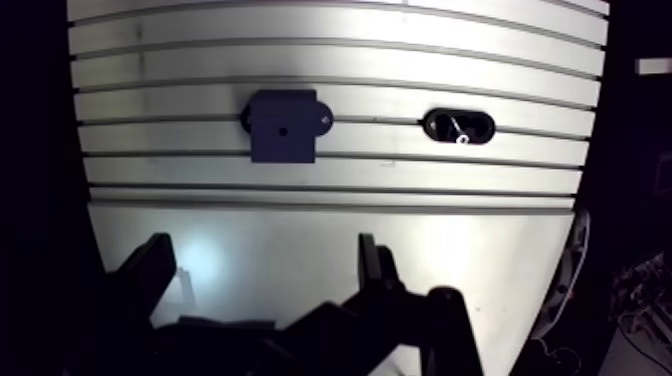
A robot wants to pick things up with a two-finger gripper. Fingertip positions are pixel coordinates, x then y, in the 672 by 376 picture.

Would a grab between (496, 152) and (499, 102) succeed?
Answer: No

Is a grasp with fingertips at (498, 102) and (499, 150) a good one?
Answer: No

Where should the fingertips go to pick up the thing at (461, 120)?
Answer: [[458, 150], [470, 106]]

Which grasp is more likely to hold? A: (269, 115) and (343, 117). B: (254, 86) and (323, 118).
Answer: B

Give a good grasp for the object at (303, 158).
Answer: [[248, 123], [323, 125]]

